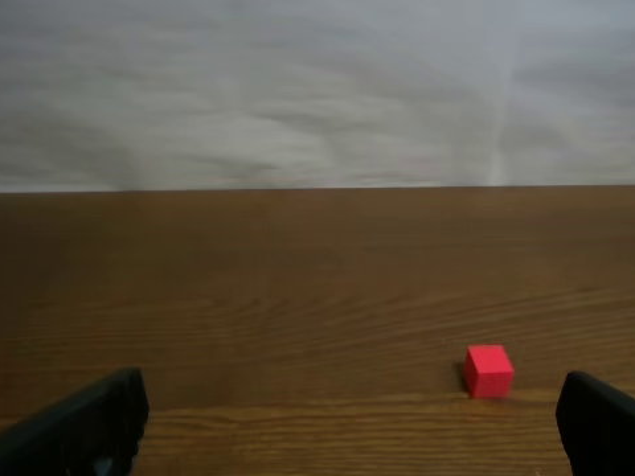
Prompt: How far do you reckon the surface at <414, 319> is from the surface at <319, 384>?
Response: Around 11.1 centimeters, point to point.

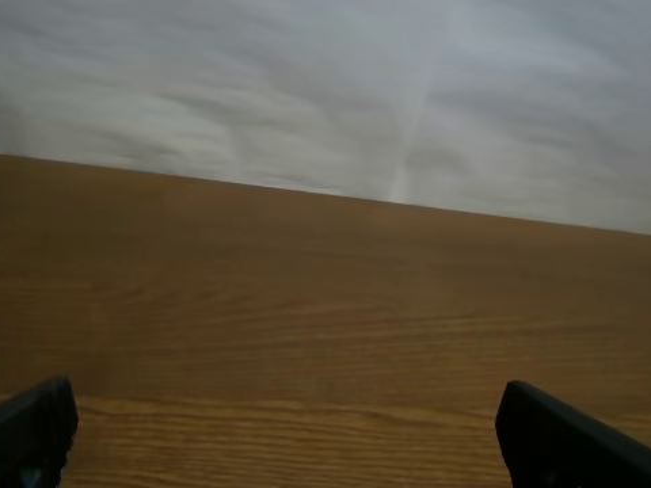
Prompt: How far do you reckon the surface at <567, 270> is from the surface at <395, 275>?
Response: Around 26.5 centimeters, point to point.

